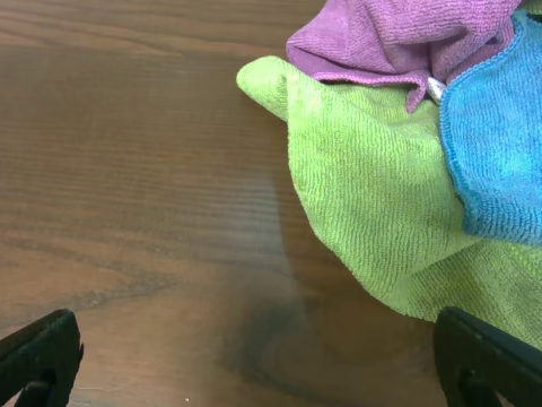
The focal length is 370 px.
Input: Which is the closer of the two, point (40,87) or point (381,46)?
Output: point (381,46)
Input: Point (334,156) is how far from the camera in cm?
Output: 17.6
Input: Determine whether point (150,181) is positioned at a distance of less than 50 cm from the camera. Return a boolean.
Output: True
